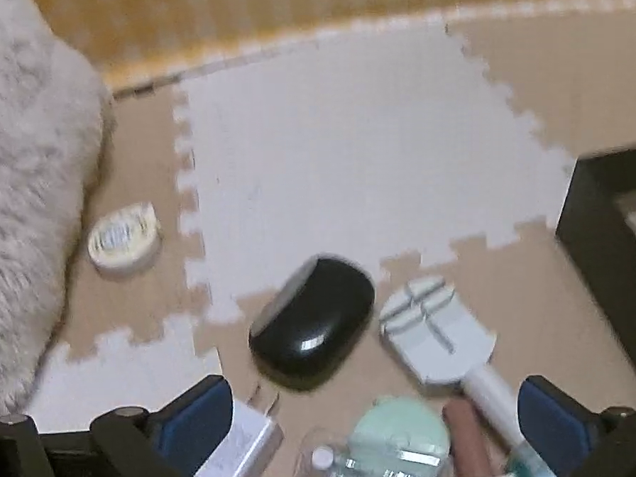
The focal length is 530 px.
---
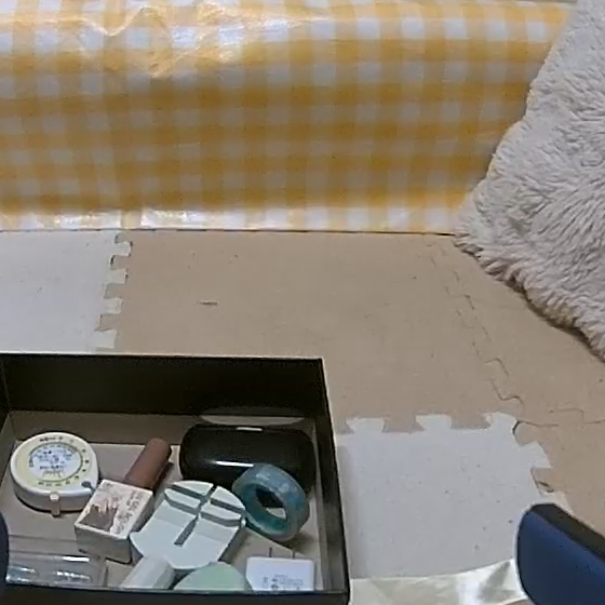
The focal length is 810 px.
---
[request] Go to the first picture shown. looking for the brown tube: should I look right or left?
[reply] right
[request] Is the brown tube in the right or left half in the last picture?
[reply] left
